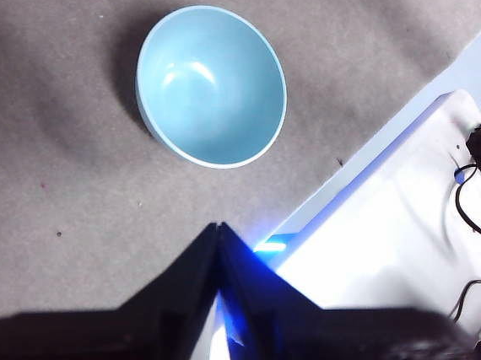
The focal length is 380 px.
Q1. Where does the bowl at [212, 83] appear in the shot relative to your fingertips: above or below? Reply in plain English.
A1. In the shot, the bowl at [212, 83] is above the fingertips.

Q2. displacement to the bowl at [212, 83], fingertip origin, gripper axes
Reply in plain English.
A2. I'd say 0 inches left, 1 inch up and 9 inches forward.

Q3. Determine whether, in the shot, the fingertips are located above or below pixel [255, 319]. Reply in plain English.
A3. The fingertips appear above pixel [255, 319] in the shot.

